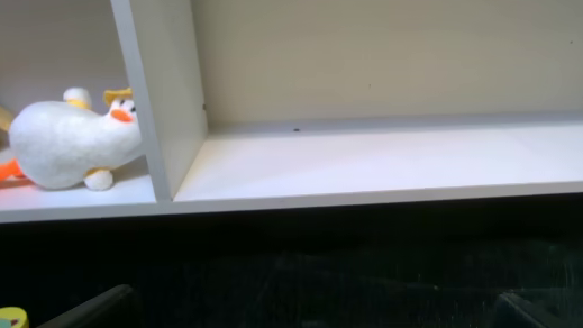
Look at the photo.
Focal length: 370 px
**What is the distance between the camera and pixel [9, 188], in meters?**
It's 0.347 m away.

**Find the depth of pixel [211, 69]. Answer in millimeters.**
Somewhere near 456 mm.

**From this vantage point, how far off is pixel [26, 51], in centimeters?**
Roughly 43.9 cm.

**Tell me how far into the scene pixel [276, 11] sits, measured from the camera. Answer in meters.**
Depth: 0.433 m.

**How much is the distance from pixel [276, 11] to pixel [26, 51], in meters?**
It's about 0.286 m.

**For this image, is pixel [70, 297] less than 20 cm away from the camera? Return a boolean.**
false

